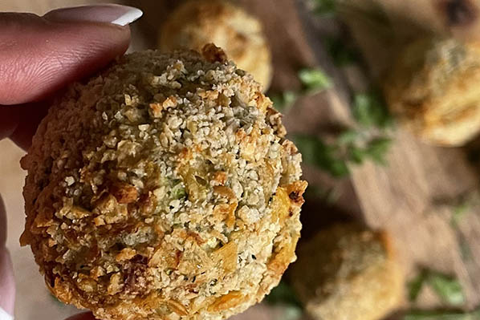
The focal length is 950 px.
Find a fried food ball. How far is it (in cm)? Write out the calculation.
Position in the image: (163, 192)
Edge pixels: (98, 317), (230, 62)
Apparent size = √((230 - 98)² + (317 - 62)²) = 287 px
Actual size ≈ 4.1 cm
Distance from the camera = focal length × actual size / apparent size = 950 × 4.1 / 287 = 13.6 cm
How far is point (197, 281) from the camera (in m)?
0.136
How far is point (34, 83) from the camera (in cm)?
15.3
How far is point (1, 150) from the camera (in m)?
0.217
